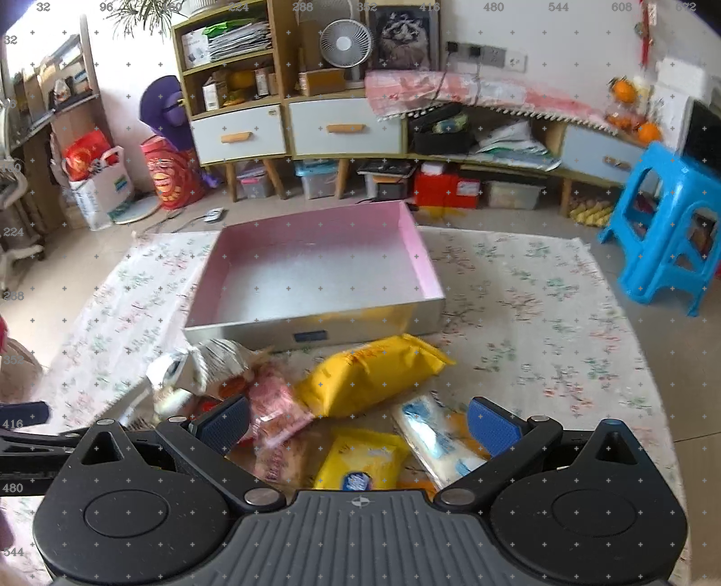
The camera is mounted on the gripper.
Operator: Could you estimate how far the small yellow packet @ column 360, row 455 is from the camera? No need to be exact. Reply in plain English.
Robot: In camera coordinates, the small yellow packet @ column 360, row 455 has a depth of 22 cm.
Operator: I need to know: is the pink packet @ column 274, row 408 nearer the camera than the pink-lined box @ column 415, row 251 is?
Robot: Yes.
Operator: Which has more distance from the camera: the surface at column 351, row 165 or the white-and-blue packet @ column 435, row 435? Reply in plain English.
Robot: Checking the white-and-blue packet @ column 435, row 435 against the surface at column 351, row 165, the farther from the camera turns out to be the surface at column 351, row 165.
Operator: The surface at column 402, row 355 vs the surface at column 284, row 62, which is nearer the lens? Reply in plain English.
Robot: In the depth comparison of the surface at column 402, row 355 and the surface at column 284, row 62, the closer one is the surface at column 402, row 355.
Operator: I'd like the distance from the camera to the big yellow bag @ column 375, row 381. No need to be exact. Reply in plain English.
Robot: Judging by eye, the big yellow bag @ column 375, row 381 is 25 cm from the camera.
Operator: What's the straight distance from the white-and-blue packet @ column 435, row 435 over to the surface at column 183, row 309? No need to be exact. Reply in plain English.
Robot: The actual distance between the white-and-blue packet @ column 435, row 435 and the surface at column 183, row 309 is close to 33 cm.
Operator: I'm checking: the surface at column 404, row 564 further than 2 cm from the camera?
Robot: Yes.
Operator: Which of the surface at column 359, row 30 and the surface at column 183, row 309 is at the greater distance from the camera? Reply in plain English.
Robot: Out of the surface at column 359, row 30 and the surface at column 183, row 309, the one further from the camera is the surface at column 359, row 30.
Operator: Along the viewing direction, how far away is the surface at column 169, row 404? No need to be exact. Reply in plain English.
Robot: In camera coordinates, the surface at column 169, row 404 has a depth of 26 cm.
